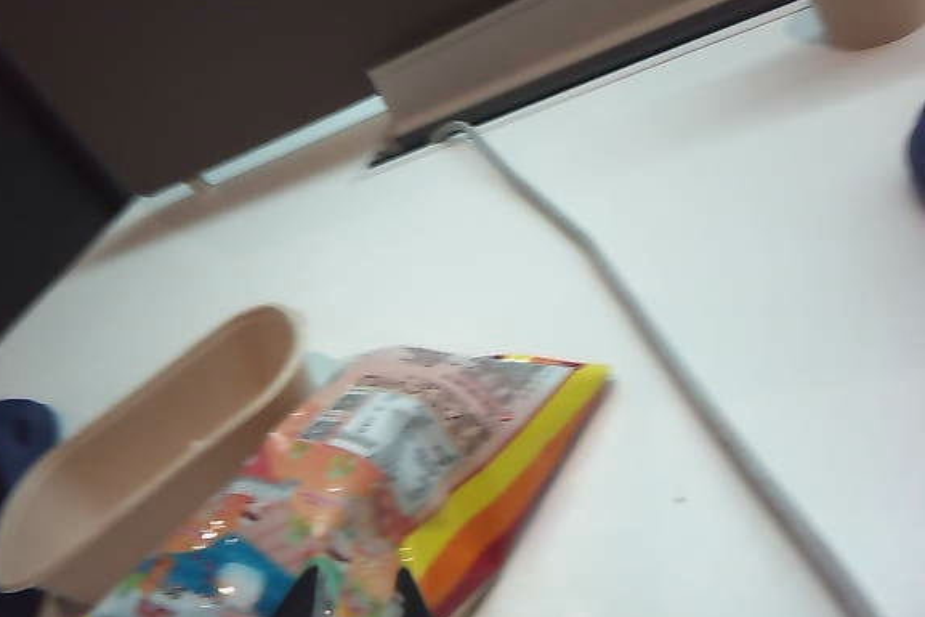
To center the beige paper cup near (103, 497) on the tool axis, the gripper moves 7.0 inches to the left and 9.2 inches down.
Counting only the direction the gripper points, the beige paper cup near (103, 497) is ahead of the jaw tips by 9.2 inches.
